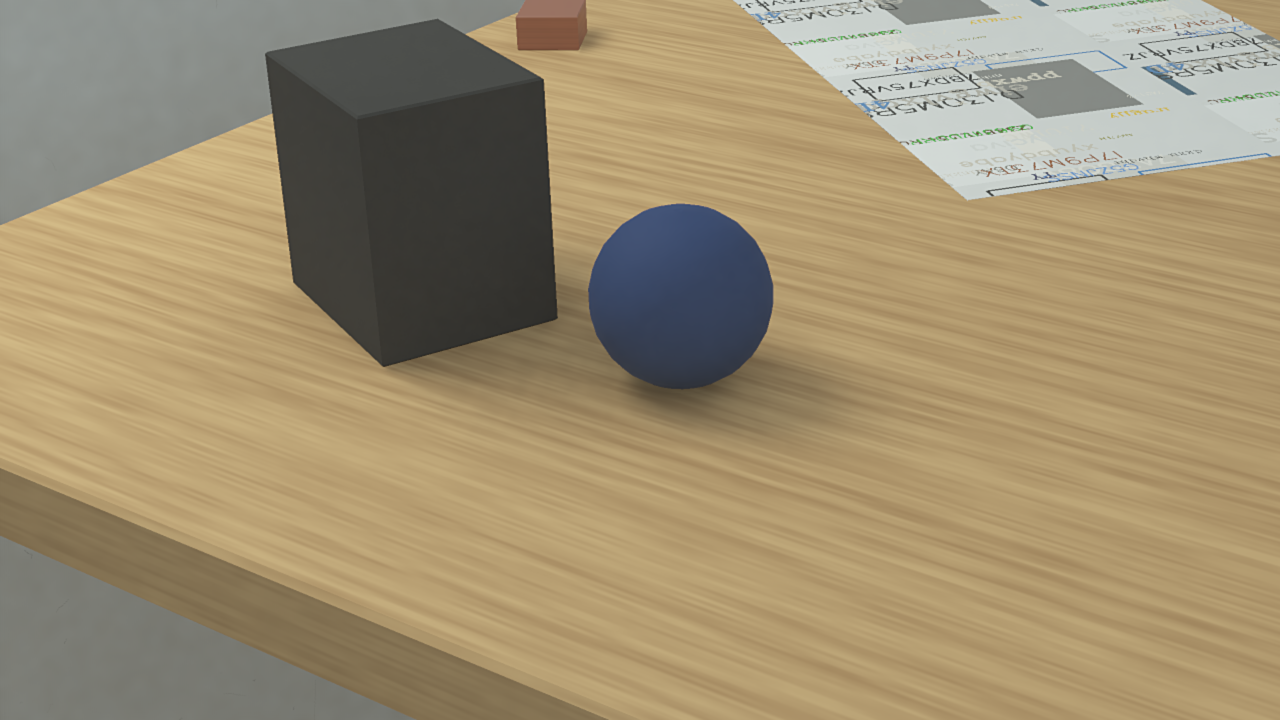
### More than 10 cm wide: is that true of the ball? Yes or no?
No

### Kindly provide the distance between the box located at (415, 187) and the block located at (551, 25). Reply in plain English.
Close to 32.0 cm.

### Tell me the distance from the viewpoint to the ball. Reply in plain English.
It's 57.7 cm away.

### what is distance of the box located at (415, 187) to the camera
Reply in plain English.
Maybe 61.2 cm.

